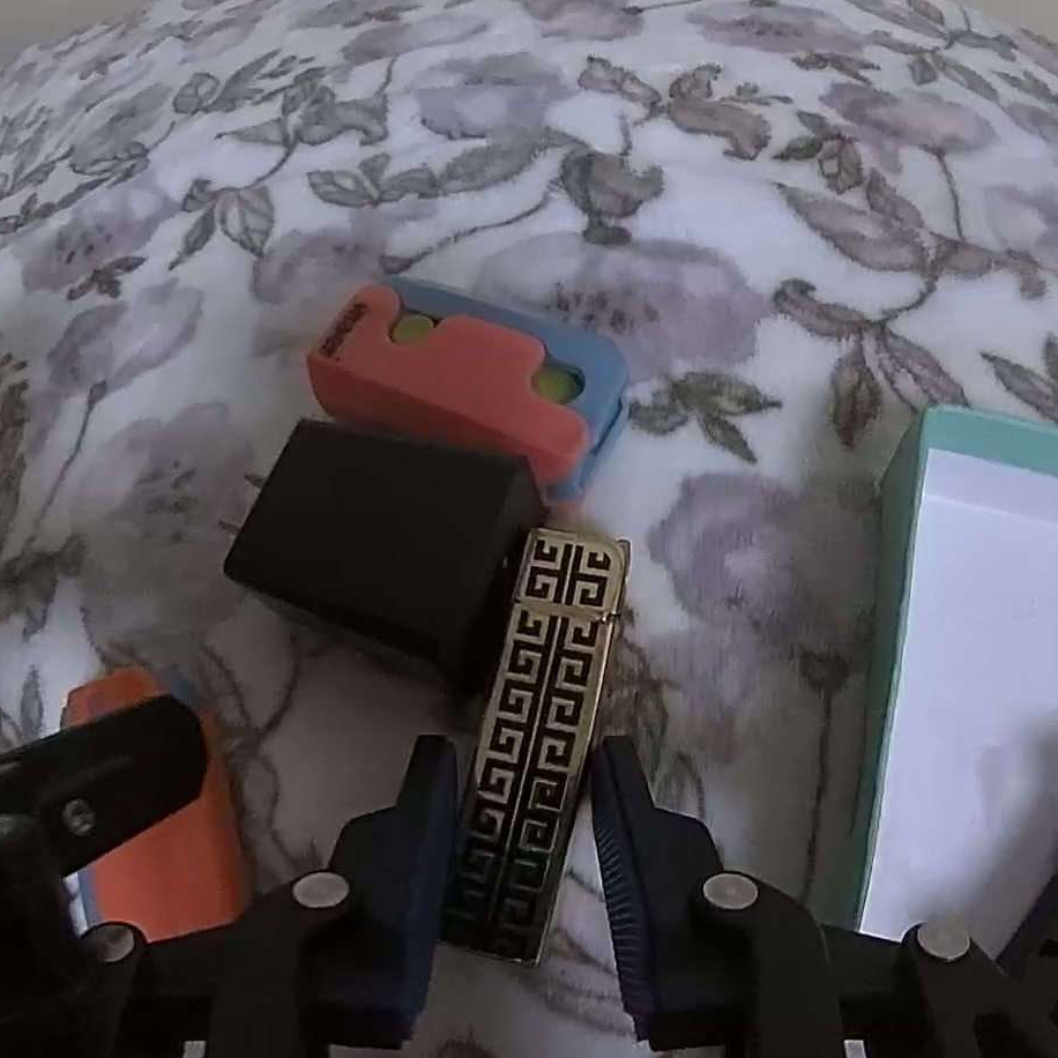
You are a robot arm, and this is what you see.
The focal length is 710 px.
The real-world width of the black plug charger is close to 0.039 m.
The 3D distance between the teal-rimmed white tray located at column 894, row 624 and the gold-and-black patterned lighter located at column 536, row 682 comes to 0.064 m.
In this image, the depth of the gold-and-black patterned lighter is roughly 0.125 m.
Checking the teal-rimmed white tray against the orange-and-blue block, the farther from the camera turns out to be the orange-and-blue block.
